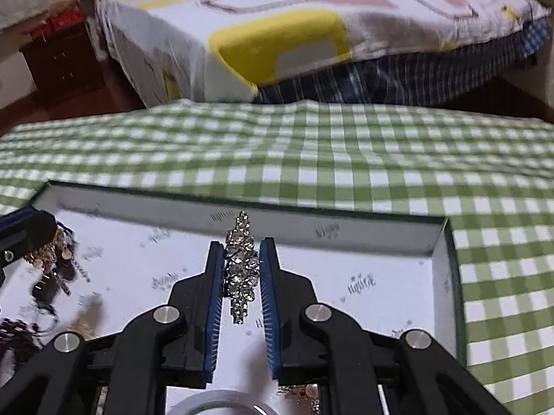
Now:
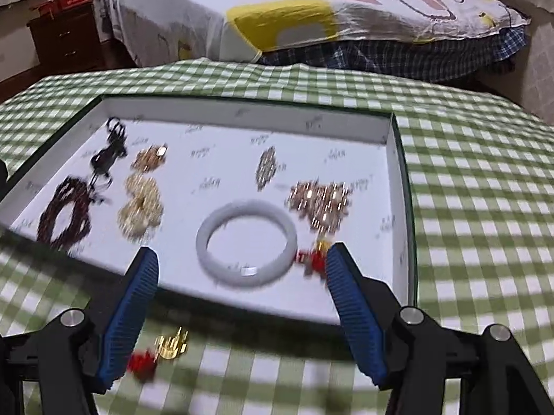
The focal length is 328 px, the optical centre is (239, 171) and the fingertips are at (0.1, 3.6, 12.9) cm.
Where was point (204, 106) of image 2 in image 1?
[174, 206]
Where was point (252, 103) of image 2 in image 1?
[237, 206]
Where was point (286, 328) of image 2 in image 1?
out of view
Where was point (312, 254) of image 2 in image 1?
out of view
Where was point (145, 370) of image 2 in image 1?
out of view
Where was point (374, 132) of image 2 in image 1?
[415, 241]
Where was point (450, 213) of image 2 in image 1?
[509, 370]
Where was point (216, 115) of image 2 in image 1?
[189, 217]
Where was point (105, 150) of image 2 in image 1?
[48, 274]
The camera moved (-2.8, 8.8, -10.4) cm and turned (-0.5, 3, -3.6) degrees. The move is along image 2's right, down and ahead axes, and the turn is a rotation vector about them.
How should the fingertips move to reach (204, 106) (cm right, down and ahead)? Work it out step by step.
In image 1: (174, 206)
Lens distortion: small
Without the rotation = (174, 206) rotated by (0.5, -3, 3.6) degrees = (154, 199)
Disparity in y = 199 - 106 = 93 px
Pixels from centre = 199 - 171 = 28 px
Depth = (focal length * move down - pixels from centre * move ahead) / disparity = (328 * 8.8 - 28 * (-10.4)) / 93 = (2886.4 - (-291.2)) / 93 = 3177.6 / 93 = 34.2 cm
Right of the camera = (x - centre x) * depth / focal length = (204 - 239) * 34.2 / 328 = -3.6 cm
Down from the camera = (y - centre y) * depth / focal length = (106 - 171) * 34.2 / 328 = -6.8 cm
Offset = (right, down, depth) - fingertips = (-3.6, -6.8, 34.2) - (0.1, 3.6, 12.9) = (-3.7, -10.4, 21.3) cm
Is that point where the fingertips would close? no
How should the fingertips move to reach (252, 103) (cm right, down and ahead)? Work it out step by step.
In image 1: (237, 206)
Lens distortion: small
Without the rotation = (237, 206) rotated by (0.5, -3, 3.6) degrees = (218, 202)
Disparity in y = 202 - 103 = 99 px
Pixels from centre = 202 - 171 = 31 px
Depth = (focal length * move down - pixels from centre * move ahead) / disparity = (328 * 8.8 - 31 * (-10.4)) / 99 = (2886.4 - (-322.4)) / 99 = 3208.8 / 99 = 32.4 cm
Right of the camera ≈ 1.3 cm
Down from the camera ≈ -6.9 cm
Offset = (right, down, depth) - fingertips = (1.3, -6.9, 32.4) - (0.1, 3.6, 12.9) = (1.2, -10.5, 19.5) cm
Is that point where the fingertips would close? no
